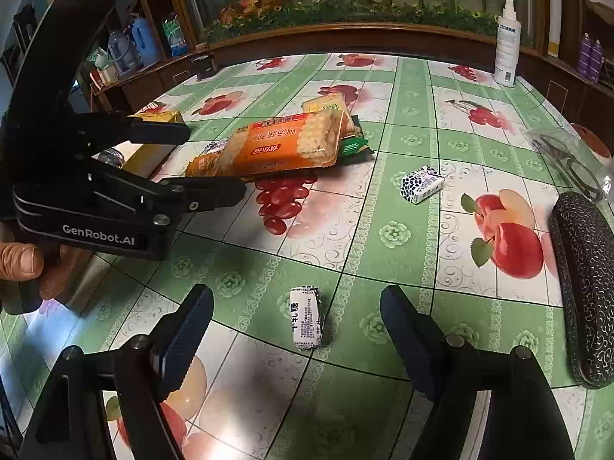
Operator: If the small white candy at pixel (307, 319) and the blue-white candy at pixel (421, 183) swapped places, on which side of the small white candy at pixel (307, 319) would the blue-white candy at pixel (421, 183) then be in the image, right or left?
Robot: left
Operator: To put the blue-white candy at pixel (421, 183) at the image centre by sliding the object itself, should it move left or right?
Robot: left
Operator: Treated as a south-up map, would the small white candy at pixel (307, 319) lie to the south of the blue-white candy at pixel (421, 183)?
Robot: no
